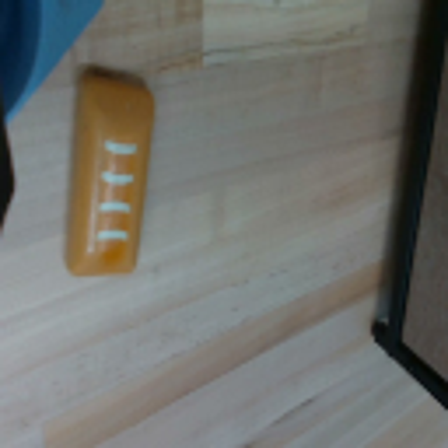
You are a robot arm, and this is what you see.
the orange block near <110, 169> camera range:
0.313 meters
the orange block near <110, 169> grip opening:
0.052 meters
